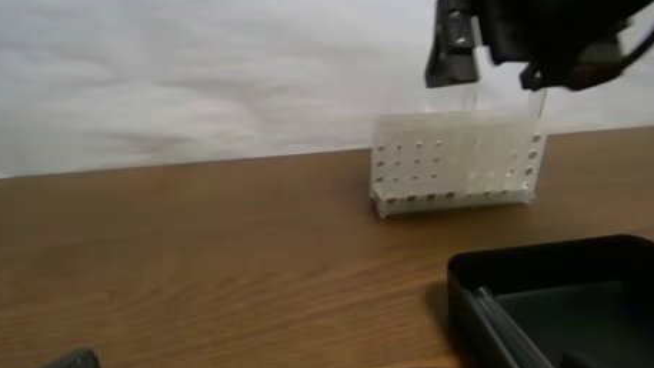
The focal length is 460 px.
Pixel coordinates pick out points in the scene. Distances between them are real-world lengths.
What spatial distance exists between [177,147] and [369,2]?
1.007 feet

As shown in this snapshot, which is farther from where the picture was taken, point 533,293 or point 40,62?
point 40,62

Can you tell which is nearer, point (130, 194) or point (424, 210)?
point (424, 210)

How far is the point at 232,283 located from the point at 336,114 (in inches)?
12.33

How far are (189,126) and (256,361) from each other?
0.372 meters

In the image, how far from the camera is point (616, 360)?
0.316 metres

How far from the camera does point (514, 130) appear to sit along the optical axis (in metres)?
0.478

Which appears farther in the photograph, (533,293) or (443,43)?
(533,293)

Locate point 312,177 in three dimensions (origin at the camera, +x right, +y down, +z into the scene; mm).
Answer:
(-19, -8, 581)

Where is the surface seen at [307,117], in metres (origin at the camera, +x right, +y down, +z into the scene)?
(-0.026, -0.089, 0.630)

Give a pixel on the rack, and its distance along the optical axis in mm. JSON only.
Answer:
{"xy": [456, 164], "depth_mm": 482}

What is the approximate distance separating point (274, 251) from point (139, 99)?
28.6cm

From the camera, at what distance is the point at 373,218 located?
1.613ft

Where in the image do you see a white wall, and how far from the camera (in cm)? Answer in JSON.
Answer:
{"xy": [164, 36], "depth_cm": 55.2}

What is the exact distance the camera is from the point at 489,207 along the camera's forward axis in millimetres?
514

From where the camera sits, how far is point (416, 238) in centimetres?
45.7

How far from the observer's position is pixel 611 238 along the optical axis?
37.6 cm

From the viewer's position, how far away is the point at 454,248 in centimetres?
44.2

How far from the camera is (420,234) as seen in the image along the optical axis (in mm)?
465
